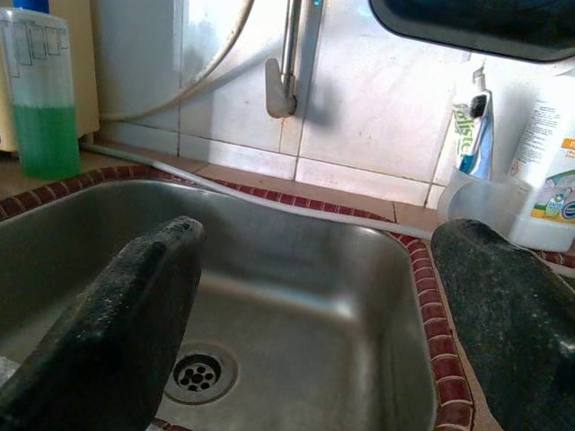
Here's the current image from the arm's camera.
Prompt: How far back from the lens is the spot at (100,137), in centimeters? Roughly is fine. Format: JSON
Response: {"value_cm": 58}

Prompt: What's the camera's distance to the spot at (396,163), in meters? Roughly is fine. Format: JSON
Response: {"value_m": 0.51}

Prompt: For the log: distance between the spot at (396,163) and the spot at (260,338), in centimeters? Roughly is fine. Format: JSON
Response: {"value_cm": 30}

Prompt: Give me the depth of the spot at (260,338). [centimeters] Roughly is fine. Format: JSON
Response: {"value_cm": 45}

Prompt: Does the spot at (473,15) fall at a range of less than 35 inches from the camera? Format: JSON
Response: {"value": true}

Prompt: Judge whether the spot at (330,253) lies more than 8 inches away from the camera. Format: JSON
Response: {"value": true}

